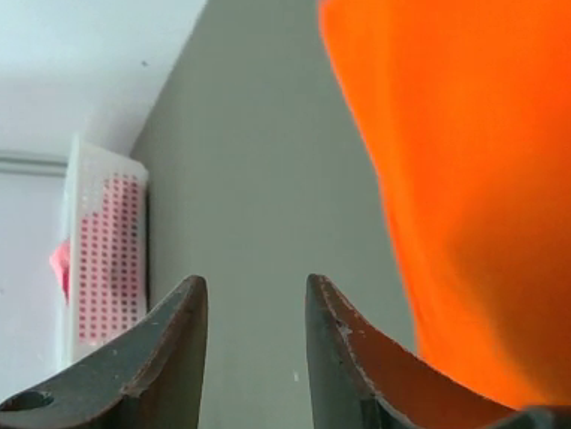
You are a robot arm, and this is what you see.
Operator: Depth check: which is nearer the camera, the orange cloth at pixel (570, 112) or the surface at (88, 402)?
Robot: surface at (88, 402)
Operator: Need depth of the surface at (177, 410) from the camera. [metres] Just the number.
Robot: 0.09
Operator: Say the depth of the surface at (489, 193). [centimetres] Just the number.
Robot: 14
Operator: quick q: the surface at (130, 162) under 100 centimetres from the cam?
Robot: yes
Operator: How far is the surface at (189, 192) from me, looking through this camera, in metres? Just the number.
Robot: 0.64
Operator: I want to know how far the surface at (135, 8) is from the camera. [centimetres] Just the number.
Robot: 63
